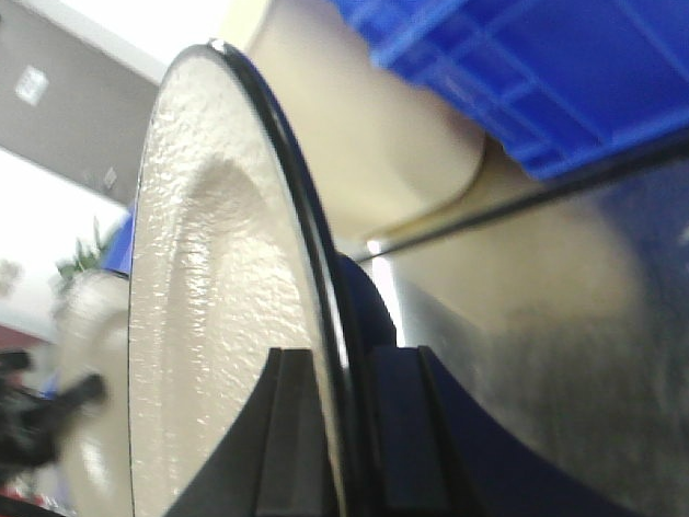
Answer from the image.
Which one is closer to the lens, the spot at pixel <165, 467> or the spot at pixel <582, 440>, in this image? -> spot at pixel <165, 467>
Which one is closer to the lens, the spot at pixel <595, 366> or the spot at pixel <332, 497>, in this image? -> spot at pixel <332, 497>
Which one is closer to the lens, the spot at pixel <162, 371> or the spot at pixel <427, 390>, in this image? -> spot at pixel <427, 390>
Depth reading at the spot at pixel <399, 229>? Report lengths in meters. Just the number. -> 0.572
